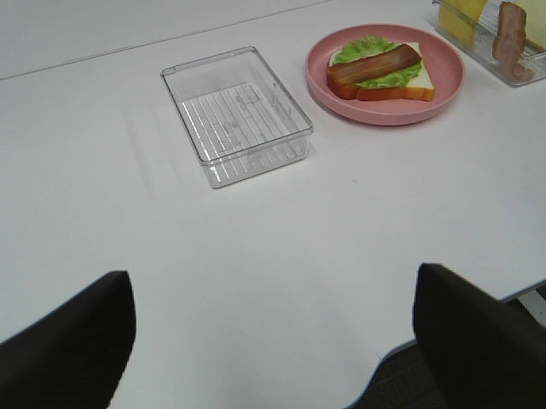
**Estimate the distance that separates point (339,108) and point (372,44). In centimeters, please. Roughly is fine. Return JSON.**
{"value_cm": 14}

**what depth is point (422,120) at
In centimeters, please. Roughly is fine. Return JSON.**
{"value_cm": 54}

**What is the direct line distance between point (449,338) and point (422,120), in centimeters? Roughly is fine. Return JSON.**
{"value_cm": 48}

**How far is point (372,44) from me, looking through this camera, in centimeters? Roughly is fine. Return JSON.**
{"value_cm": 60}

**Along the viewing direction, how far away is point (449,338), in centimeters? Roughly is fine. Return JSON.**
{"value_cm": 10}

